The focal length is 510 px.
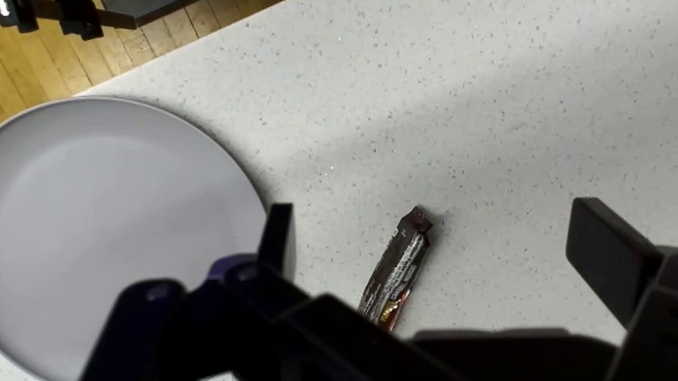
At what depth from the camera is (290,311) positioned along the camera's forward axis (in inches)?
3.74

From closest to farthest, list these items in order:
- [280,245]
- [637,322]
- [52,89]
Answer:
[637,322] < [280,245] < [52,89]

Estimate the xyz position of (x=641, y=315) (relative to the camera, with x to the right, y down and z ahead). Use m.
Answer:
(0.052, 0.021, 0.089)

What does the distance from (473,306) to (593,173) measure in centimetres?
15.0

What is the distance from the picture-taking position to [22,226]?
42.1 cm

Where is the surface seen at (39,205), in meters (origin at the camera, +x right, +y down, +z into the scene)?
(-0.244, 0.012, 0.416)

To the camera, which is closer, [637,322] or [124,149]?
[637,322]

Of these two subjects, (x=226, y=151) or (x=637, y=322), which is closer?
(x=637, y=322)

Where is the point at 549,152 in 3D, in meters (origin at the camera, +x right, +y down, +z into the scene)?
(0.169, -0.031, 0.410)

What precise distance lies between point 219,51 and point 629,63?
0.316 meters

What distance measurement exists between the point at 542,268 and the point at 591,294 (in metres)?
0.051

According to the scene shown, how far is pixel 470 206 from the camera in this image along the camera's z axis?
0.423 m

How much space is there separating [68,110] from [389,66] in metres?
0.248

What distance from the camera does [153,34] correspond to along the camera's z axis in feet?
4.029

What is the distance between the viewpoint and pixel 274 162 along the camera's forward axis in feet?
1.348

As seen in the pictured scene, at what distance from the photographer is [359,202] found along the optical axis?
421 mm

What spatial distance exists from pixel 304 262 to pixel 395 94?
160 millimetres

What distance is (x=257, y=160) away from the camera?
41.0cm

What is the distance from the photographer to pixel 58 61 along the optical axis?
1244 mm

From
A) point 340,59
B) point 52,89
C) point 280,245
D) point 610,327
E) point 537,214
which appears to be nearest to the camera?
point 280,245

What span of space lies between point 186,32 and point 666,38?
1.083m

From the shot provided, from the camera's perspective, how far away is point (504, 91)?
39.6 centimetres

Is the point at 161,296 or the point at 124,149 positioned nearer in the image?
the point at 161,296
